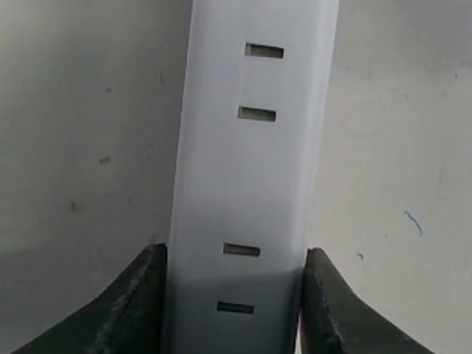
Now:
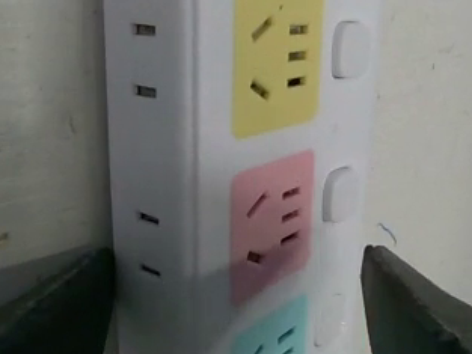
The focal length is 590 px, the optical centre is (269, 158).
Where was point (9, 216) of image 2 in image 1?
[112, 143]
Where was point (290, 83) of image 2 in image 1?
moved
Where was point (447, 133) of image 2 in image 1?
[469, 139]
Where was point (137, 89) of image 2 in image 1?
moved
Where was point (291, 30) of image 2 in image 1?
moved
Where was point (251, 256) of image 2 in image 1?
moved
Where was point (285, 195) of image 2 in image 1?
moved
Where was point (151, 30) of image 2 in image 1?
moved
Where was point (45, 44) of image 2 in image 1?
[147, 14]
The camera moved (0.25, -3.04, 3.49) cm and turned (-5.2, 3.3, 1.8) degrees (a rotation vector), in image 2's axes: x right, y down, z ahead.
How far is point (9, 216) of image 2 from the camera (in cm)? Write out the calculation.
In image 1: (112, 143)
Lens distortion: small
With the camera's turn undone = (112, 143) rotated by (5.2, -3.3, -1.8) degrees = (73, 94)
Parallax in y = 94 - 216 = -122 px
Pixels from centre = 94 - 158 = -64 px
Depth = (focal length · move down - pixels from centre · move ahead) / parallax = (590 · (-3.04) - (-64) · 3.49) / (-122) = (-1793.6 - (-223.36)) / (-122) = -1570.24 / (-122) = 12.9 cm
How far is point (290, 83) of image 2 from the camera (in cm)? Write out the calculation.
In image 1: it moved, so can't triangulate
Depth ≈ 14.2 cm
